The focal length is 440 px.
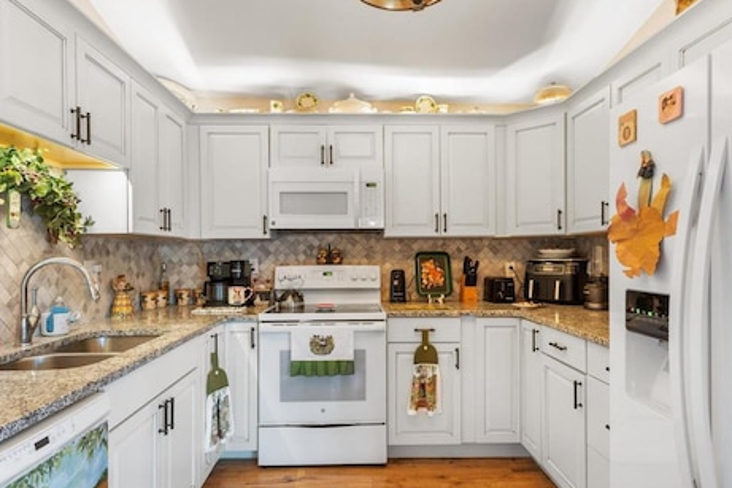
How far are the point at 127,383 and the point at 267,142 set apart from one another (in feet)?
6.94

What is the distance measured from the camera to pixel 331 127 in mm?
3263

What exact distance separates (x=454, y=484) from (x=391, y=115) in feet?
8.12

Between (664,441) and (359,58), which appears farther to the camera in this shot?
(359,58)

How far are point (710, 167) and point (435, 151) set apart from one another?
2.33m

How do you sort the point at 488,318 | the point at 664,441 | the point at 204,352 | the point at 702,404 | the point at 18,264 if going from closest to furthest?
the point at 702,404 → the point at 664,441 → the point at 18,264 → the point at 204,352 → the point at 488,318

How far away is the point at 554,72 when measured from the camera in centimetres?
324

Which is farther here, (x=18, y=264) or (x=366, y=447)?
(x=366, y=447)

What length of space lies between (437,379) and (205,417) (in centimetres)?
139

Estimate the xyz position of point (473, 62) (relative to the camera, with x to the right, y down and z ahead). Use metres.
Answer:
(0.75, -1.24, 3.09)

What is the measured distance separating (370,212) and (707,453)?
2.41 m

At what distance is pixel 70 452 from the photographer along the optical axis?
44.8 inches

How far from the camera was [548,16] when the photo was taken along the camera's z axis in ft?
8.66

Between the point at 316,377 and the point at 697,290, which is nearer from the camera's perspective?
the point at 697,290

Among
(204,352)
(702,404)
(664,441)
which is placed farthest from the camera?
(204,352)

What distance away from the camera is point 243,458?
283cm

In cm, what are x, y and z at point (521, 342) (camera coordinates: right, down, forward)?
(100, 64, 282)

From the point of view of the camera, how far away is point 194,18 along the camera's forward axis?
104 inches

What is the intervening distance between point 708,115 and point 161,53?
3.07m

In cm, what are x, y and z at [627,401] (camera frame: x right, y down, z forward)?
(83, 50, 137)

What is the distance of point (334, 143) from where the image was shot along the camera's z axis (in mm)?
3259

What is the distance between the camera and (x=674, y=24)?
185cm

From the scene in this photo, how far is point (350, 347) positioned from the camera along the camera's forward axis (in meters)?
2.71
